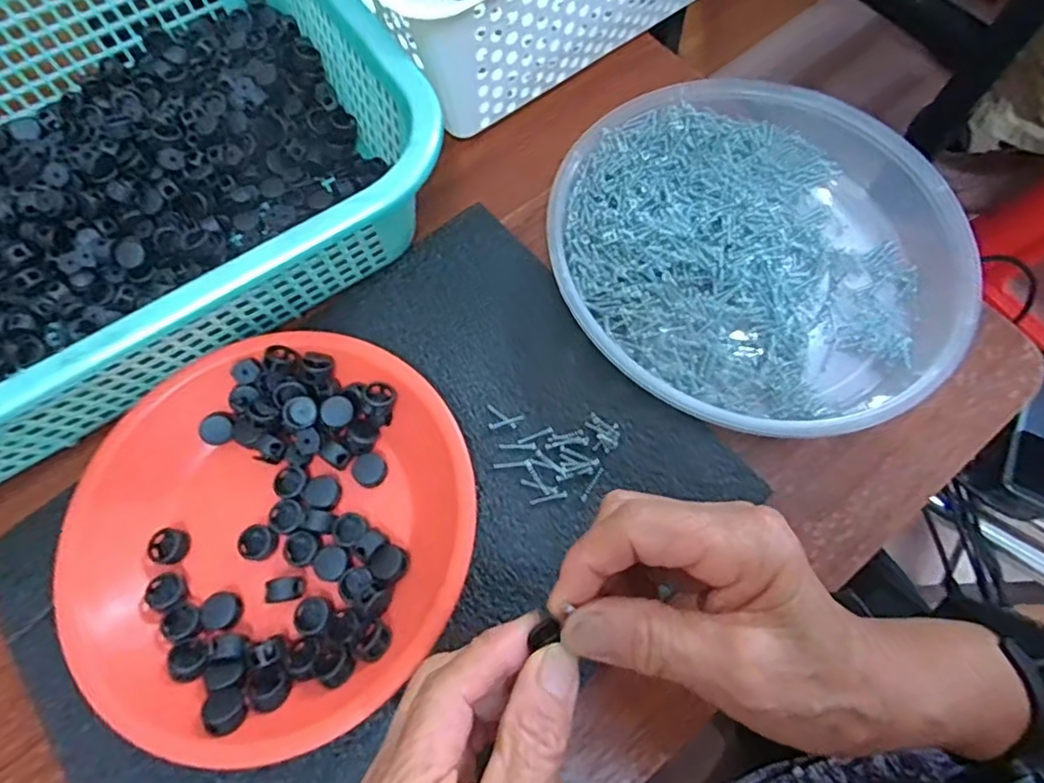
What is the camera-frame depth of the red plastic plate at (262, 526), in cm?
30.3
